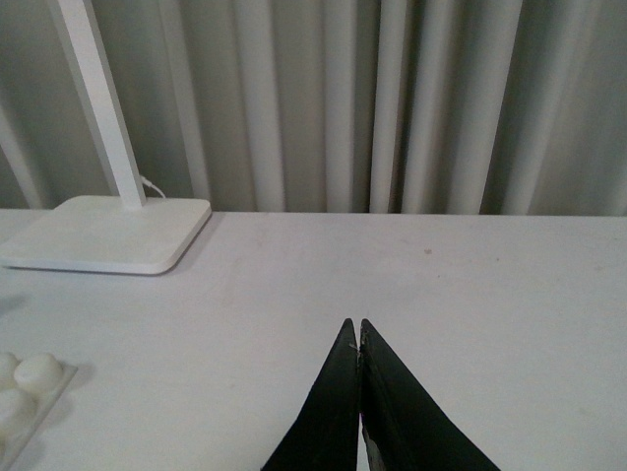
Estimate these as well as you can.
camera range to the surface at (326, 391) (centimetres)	7
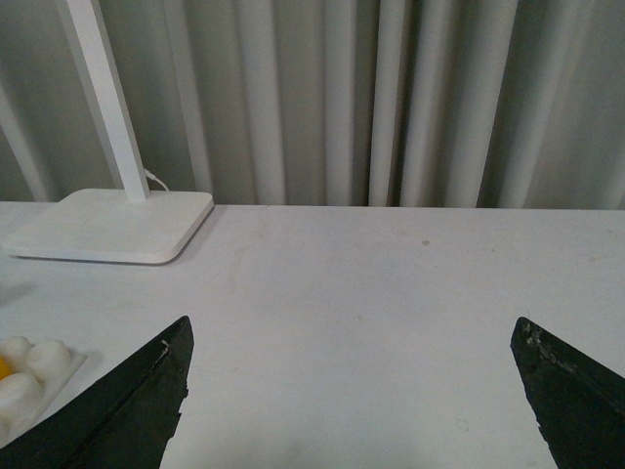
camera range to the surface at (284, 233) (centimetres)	50
